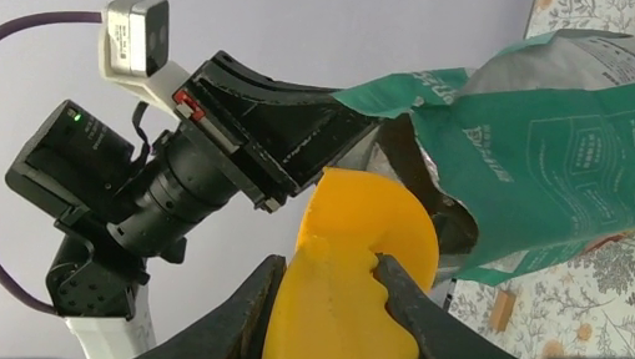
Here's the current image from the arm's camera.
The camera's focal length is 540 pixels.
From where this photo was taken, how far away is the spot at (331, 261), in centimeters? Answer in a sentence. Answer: Along the camera's viewing axis, the spot at (331, 261) is 13 centimeters out.
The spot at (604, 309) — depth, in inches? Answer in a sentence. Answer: The spot at (604, 309) appears at a camera distance of 21 inches.
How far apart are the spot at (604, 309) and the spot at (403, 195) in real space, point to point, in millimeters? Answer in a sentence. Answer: A straight line from the spot at (604, 309) to the spot at (403, 195) would be 476 millimeters long.
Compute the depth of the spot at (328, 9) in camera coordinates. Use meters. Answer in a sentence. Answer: Relative to the camera, the spot at (328, 9) sits at a depth of 0.86 meters.
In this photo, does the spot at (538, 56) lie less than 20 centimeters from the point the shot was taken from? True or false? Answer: false
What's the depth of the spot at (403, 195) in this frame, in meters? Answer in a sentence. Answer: From the lens, the spot at (403, 195) is about 0.18 meters away.
